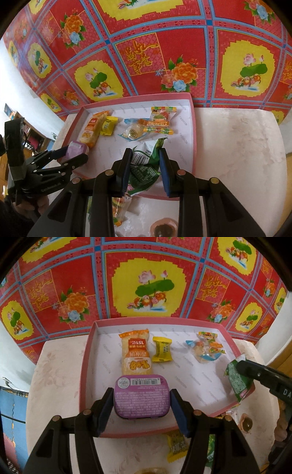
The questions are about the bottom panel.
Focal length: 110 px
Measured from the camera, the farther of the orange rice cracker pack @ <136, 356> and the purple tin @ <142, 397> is the orange rice cracker pack.
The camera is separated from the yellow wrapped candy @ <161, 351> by 165mm.
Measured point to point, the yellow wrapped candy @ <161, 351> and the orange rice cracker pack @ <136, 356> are 41mm apart.
